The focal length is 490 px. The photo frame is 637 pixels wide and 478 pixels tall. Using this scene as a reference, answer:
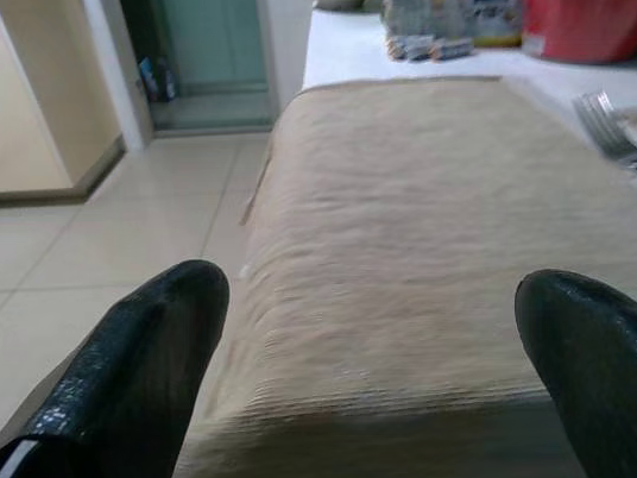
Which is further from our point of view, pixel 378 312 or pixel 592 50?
pixel 592 50

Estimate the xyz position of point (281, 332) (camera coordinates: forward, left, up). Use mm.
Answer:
(168, 13, -33)

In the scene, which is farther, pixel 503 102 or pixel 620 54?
pixel 620 54

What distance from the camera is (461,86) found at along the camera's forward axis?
1.248 ft

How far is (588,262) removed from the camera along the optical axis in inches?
7.34

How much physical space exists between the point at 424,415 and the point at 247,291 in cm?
9.8

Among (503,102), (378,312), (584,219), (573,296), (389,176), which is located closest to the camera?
(573,296)

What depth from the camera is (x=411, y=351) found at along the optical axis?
0.155 meters

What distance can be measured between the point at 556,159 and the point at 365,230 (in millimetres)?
128

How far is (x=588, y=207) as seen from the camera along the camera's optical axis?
0.220 meters

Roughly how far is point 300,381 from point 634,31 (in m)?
0.430

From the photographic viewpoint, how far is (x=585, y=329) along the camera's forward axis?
77mm

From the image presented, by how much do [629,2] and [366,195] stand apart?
0.319m

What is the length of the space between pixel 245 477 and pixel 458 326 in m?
0.084

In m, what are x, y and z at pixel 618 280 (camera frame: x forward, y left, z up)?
(0.176, -0.114, -0.016)

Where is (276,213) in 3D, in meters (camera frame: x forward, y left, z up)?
(0.243, 0.021, 0.013)

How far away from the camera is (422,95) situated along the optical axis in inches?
14.45

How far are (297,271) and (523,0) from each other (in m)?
0.391

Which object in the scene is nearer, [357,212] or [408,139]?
[357,212]

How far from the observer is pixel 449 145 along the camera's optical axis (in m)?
0.287

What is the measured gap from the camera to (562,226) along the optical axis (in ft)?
0.683

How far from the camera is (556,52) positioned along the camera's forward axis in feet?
1.376

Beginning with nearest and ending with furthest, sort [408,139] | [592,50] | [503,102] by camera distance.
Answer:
1. [408,139]
2. [503,102]
3. [592,50]
